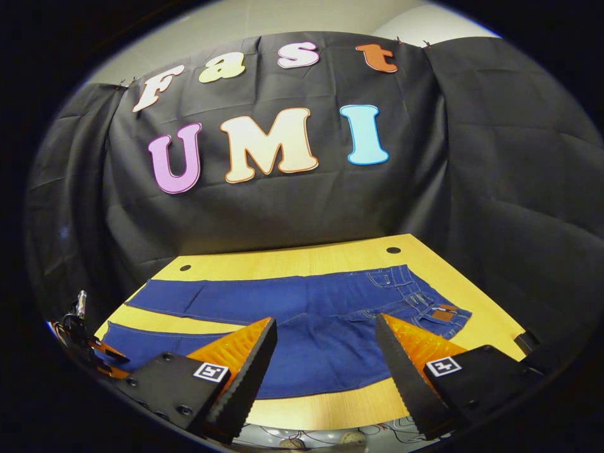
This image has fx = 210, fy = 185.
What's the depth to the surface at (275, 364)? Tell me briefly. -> Approximately 27.3 centimeters.
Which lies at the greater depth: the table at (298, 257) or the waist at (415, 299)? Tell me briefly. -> The table.
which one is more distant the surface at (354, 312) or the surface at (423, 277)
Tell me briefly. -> It's the surface at (423, 277).
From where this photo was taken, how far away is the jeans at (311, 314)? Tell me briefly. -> Looks like 41.1 centimeters.
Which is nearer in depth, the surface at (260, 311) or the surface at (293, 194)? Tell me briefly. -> Should be the surface at (260, 311).
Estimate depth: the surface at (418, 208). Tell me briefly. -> Looks like 86.0 centimeters.
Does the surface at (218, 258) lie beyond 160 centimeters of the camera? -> no
